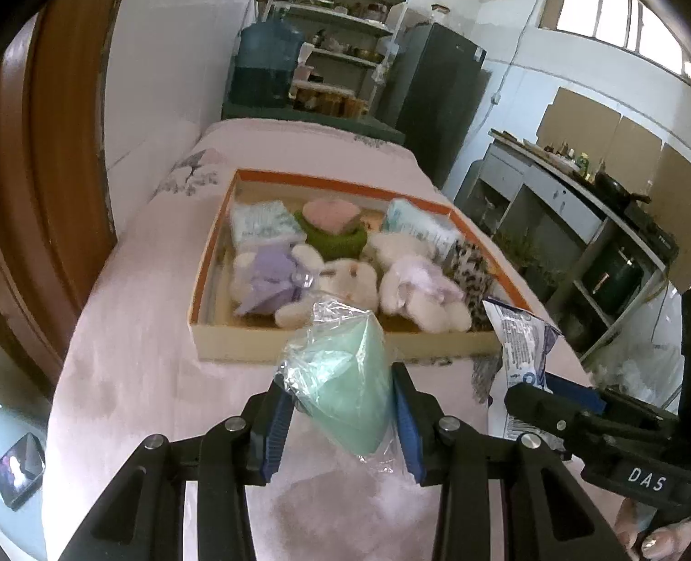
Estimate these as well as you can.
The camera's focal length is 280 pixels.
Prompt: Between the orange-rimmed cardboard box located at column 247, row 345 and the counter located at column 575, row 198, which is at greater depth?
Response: the counter

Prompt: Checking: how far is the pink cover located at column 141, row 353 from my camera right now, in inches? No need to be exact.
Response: About 5 inches from the camera.

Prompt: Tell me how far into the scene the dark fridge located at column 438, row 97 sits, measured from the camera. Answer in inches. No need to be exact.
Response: Roughly 73 inches from the viewpoint.

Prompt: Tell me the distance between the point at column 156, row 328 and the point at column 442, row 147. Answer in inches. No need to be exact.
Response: Roughly 102 inches.

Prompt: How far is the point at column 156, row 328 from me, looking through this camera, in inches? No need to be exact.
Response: 6 inches, roughly.

